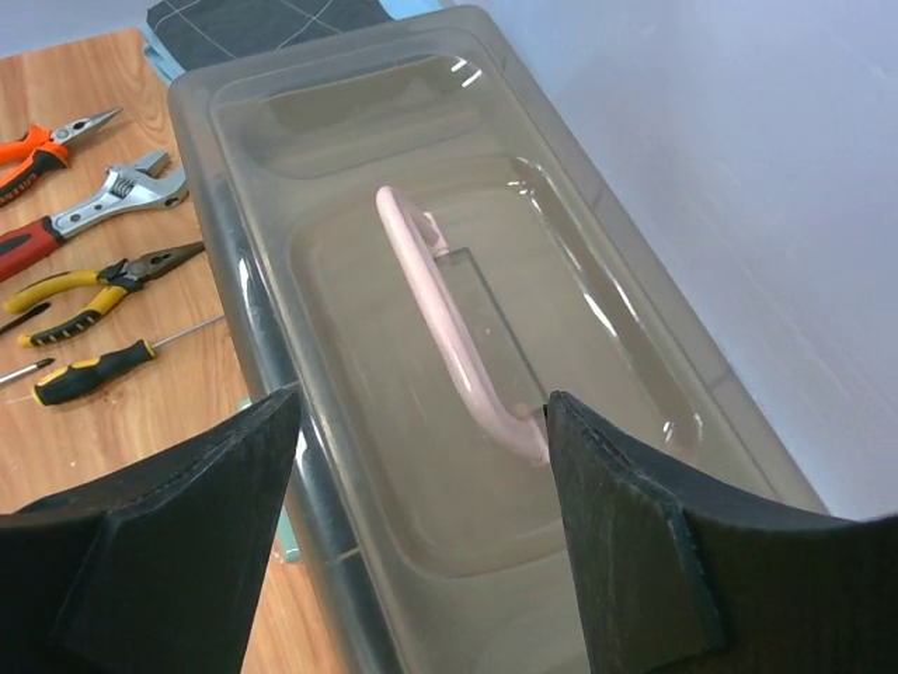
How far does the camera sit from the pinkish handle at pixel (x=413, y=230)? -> 200 mm
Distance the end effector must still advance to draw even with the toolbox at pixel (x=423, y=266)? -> 61 mm
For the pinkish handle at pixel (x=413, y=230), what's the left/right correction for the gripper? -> 5 mm to the left
